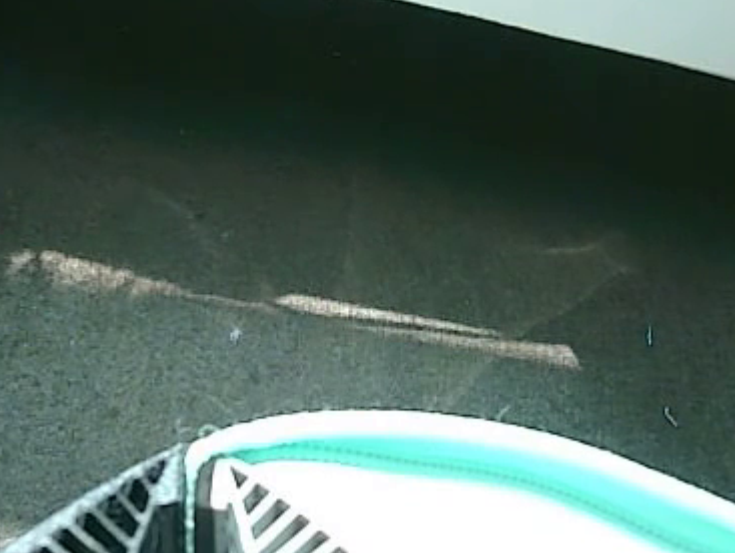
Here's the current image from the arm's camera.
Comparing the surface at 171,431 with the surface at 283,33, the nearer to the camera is the surface at 171,431.
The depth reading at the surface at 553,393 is 33.5 centimetres.
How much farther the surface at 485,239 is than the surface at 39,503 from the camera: 6.9 centimetres.
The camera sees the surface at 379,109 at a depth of 37.1 centimetres.
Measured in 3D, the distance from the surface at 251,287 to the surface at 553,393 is 11.7 centimetres.
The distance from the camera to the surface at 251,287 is 33.0 centimetres.
